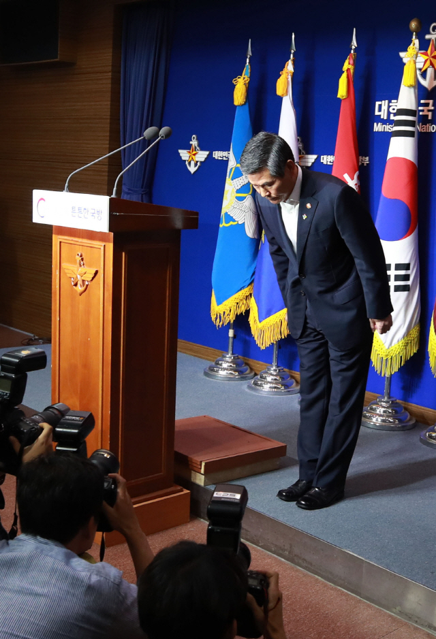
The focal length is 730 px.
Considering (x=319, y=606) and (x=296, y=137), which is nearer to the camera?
(x=319, y=606)

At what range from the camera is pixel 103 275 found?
2.61 meters

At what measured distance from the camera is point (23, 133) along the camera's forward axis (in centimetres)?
650

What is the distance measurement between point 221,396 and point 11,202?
10.9 ft

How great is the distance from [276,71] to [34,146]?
2559 millimetres

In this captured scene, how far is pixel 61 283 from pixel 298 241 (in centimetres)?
92

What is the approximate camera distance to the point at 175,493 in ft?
9.69

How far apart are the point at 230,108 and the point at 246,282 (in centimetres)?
125

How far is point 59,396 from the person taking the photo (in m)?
2.87

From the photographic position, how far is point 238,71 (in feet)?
16.4

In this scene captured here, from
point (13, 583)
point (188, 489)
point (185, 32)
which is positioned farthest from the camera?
point (185, 32)

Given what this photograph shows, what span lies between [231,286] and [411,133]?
1.58 m

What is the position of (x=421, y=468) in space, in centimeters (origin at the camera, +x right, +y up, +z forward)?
(94, -69, 339)

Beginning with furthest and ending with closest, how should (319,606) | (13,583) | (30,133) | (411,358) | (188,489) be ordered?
(30,133)
(411,358)
(188,489)
(319,606)
(13,583)

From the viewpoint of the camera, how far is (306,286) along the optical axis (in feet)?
9.32

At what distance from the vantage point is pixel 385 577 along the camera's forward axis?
2395 millimetres

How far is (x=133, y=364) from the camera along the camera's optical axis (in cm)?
272

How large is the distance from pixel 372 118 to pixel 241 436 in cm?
208

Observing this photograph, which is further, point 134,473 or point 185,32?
point 185,32

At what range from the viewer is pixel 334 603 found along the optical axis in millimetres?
2422

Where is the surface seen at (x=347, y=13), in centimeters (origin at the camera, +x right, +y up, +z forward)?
(77, 182, 435)

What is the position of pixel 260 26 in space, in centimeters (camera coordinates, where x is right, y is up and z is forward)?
(28, 194, 485)
